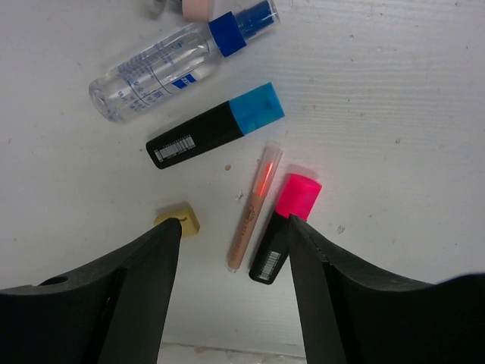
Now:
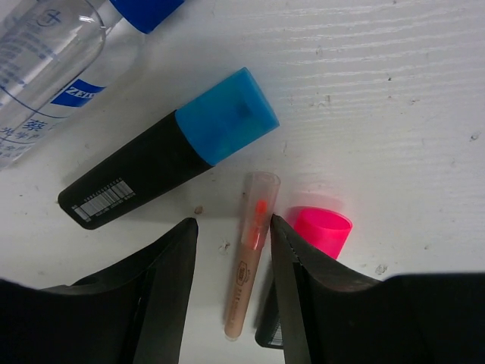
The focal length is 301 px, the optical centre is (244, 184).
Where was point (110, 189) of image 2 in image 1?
[181, 141]
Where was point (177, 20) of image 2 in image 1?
[239, 53]
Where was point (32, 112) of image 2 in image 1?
[160, 86]
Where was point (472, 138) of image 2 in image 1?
[396, 142]
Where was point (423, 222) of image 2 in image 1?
[368, 196]
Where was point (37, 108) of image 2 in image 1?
[164, 84]
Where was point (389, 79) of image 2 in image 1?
[348, 100]
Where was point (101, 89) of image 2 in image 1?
[195, 81]
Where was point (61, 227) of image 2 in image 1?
[138, 167]
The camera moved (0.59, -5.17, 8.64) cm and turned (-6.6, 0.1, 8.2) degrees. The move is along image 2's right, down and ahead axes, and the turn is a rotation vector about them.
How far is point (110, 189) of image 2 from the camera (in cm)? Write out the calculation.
In image 1: (181, 141)
Lens distortion: small
Corrected for the turn = (181, 141) rotated by (6.6, -0.1, -8.2) degrees = (171, 115)
Parallax in y = 115 - 189 = -74 px
Pixels from centre = 115 - 184 = -69 px
Depth = (focal length · move down - pixels from centre · move ahead) / parallax = (301 · (-5.17) - (-69) · 8.64) / (-74) = (-1556.17 - (-596.16)) / (-74) = -960.01 / (-74) = 13.0 cm
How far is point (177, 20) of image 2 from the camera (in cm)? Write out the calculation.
In image 1: (239, 53)
Lens distortion: small
Corrected for the turn = (239, 53) rotated by (6.6, -0.1, -8.2) degrees = (216, 12)
Parallax in x = 216 - 177 = 39 px
Pixels from centre = 216 - 244 = -28 px
Depth = (focal length · move right - pixels from centre · move ahead) / parallax = (301 · 0.59 - (-28) · 8.64) / 39 = (177.59 - (-241.92)) / 39 = 419.51 / 39 = 10.8 cm
